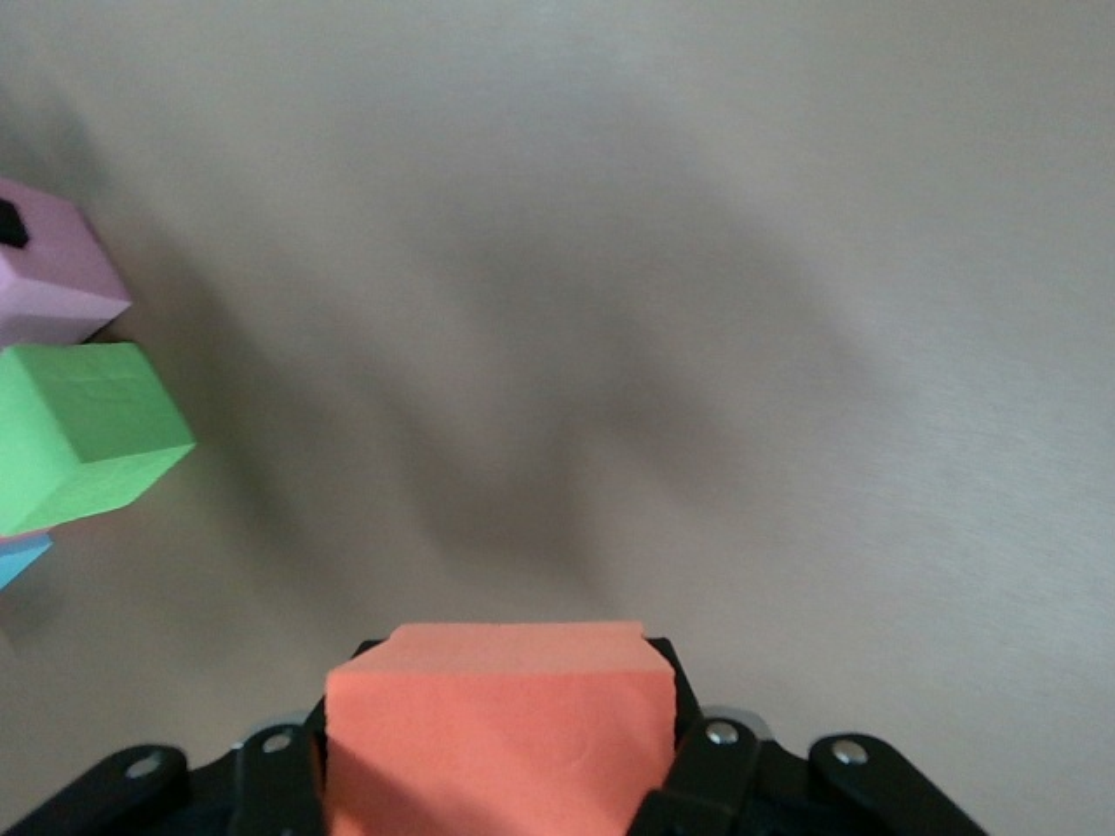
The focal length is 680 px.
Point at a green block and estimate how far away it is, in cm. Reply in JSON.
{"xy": [87, 427], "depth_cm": 28.7}
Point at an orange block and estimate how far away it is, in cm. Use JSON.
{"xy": [497, 721], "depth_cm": 11.6}
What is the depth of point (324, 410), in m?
0.300
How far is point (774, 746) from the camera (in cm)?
11.7
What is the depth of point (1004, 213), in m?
0.214
